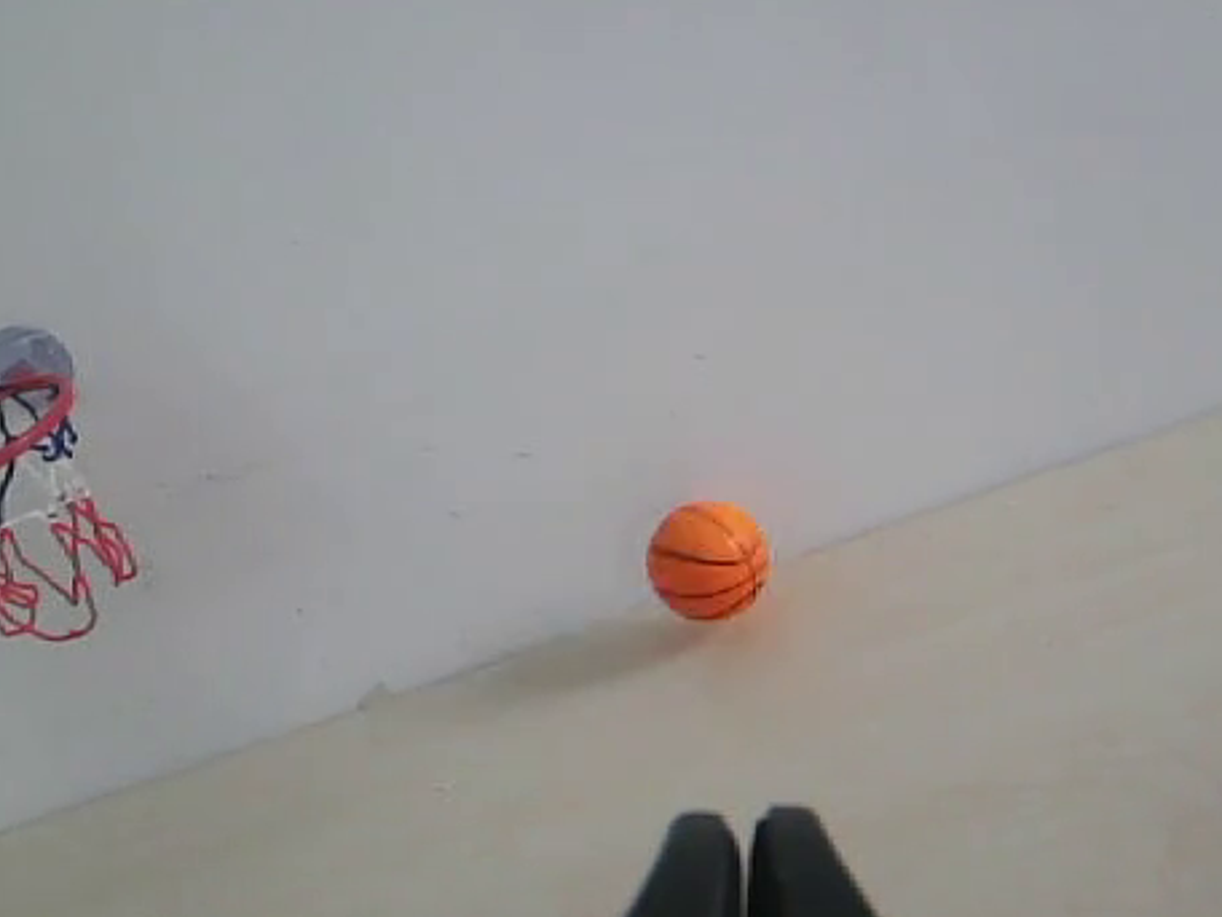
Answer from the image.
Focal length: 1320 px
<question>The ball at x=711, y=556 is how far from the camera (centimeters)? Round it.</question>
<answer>66</answer>
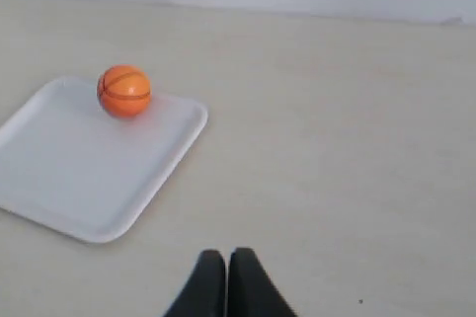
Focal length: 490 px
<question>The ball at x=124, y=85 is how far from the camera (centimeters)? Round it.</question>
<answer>53</answer>
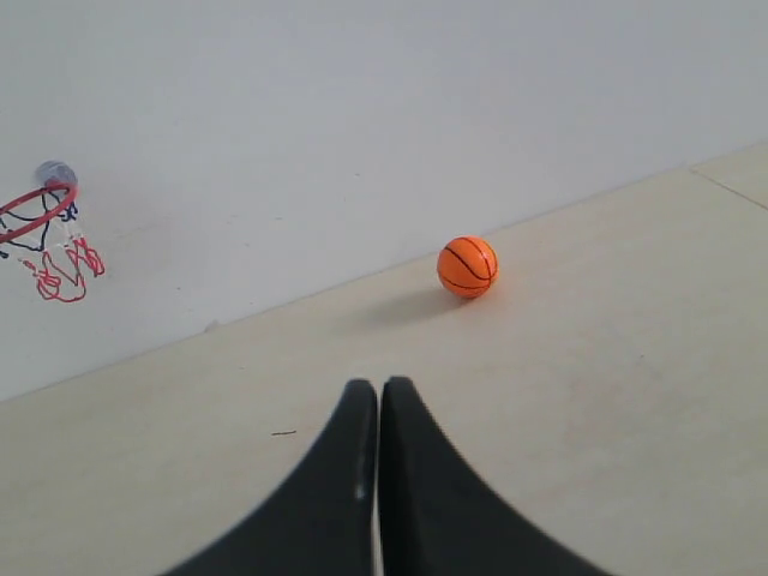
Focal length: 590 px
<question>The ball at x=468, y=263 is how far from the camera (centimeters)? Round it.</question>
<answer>57</answer>
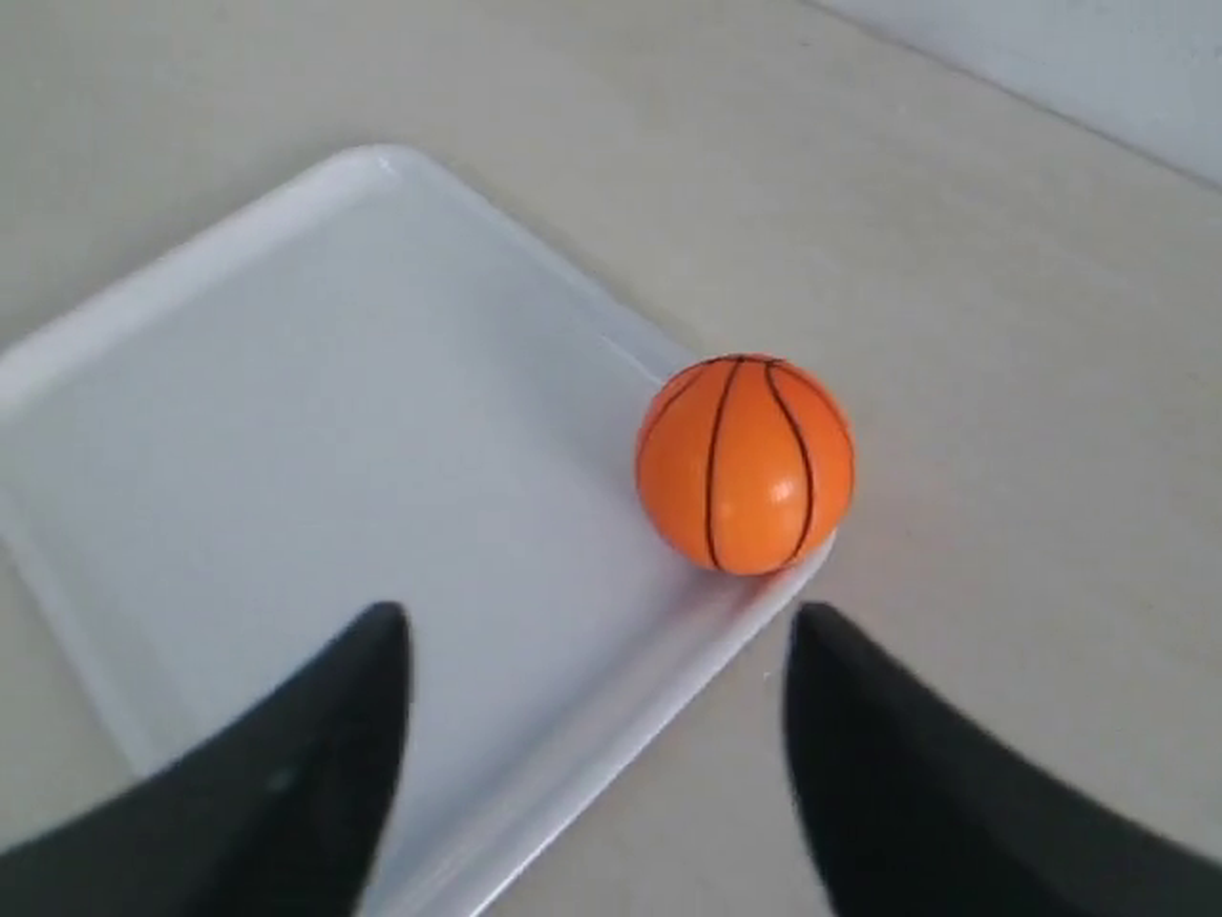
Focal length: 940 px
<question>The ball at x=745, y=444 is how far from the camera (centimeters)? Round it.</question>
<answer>22</answer>
